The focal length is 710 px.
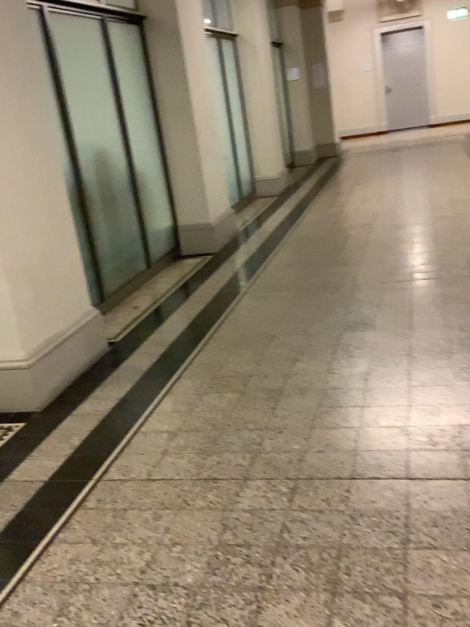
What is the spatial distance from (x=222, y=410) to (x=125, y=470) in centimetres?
61

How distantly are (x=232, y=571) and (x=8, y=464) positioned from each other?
136cm

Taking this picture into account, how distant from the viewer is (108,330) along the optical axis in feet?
15.6

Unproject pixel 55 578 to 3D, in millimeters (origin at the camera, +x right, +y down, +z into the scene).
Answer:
(-576, 847, 2306)

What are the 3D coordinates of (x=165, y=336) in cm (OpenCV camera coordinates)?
(-44, 15, 450)

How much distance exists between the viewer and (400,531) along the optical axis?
2.28 meters

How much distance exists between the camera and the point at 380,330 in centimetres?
408

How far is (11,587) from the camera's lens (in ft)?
7.50

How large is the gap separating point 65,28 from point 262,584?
4.05 meters

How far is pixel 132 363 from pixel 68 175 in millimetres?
1139

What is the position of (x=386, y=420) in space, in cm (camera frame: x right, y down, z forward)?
(64, 45, 302)

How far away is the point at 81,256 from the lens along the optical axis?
4.17 metres

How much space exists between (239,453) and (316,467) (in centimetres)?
35

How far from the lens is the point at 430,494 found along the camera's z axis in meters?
2.45

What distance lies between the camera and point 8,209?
353cm

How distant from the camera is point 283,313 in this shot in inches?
183

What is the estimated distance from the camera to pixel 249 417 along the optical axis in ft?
10.6
